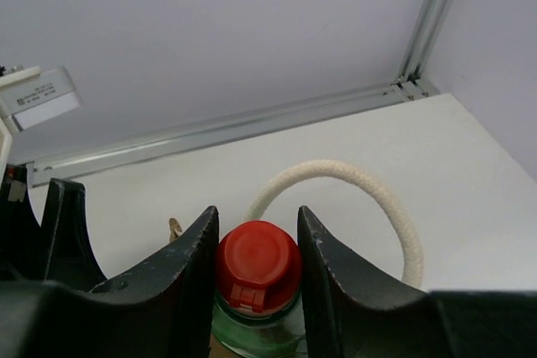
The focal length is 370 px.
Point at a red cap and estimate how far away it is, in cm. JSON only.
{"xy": [259, 264], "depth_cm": 11.1}
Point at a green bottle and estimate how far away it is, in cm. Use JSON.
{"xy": [259, 321], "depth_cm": 12.4}
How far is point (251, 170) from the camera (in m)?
0.499
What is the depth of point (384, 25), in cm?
58.0
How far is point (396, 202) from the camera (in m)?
0.181
